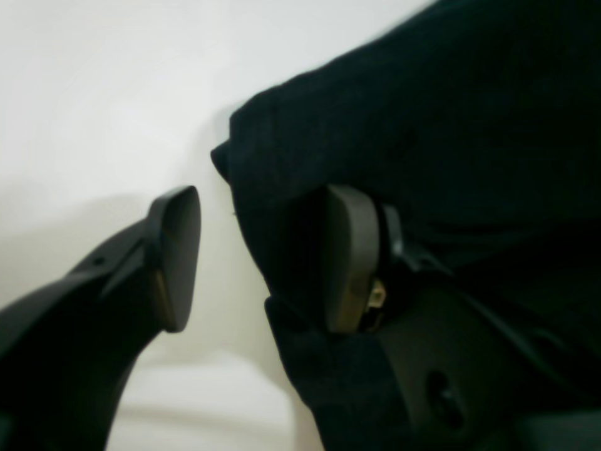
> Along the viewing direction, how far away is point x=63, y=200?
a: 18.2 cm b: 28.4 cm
a
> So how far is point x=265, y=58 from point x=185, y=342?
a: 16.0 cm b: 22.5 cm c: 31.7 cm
a
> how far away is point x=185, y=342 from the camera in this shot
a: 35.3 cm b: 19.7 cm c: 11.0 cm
b
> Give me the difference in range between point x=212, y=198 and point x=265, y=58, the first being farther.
2.6 cm
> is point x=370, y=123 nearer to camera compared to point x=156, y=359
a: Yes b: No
a
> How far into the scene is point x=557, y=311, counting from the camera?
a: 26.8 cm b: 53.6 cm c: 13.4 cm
c
